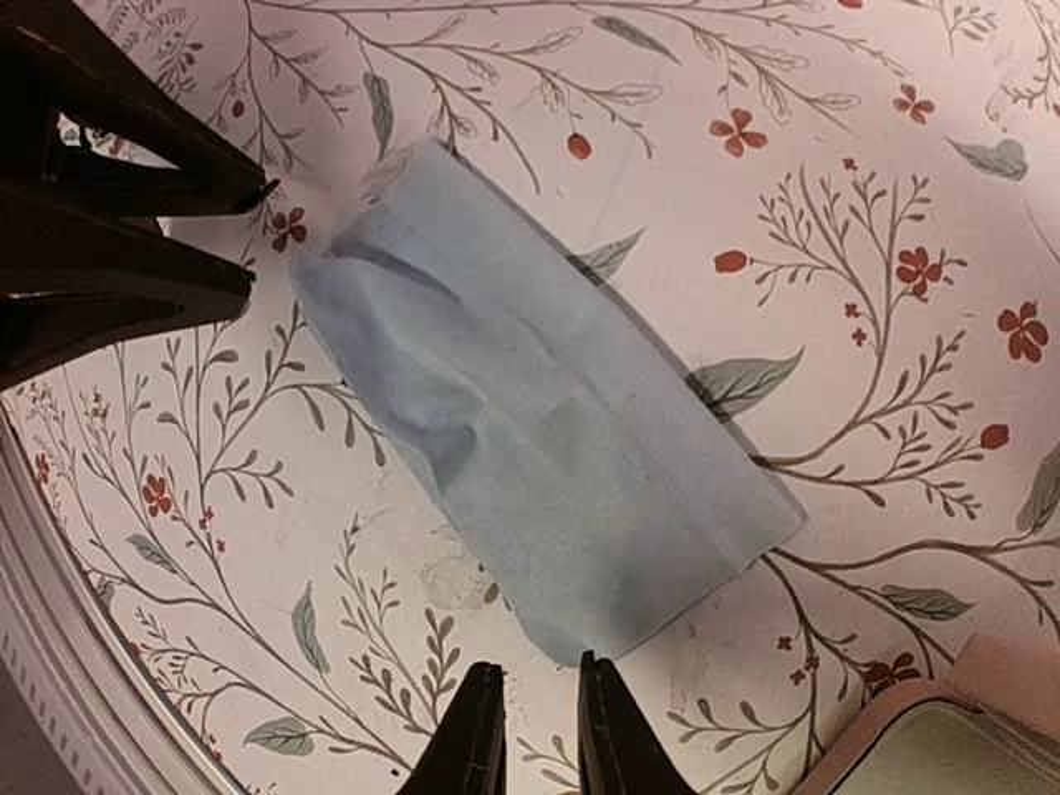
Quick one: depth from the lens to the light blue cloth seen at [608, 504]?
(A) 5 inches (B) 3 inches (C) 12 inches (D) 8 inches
A
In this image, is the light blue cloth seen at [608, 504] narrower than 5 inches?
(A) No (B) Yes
B
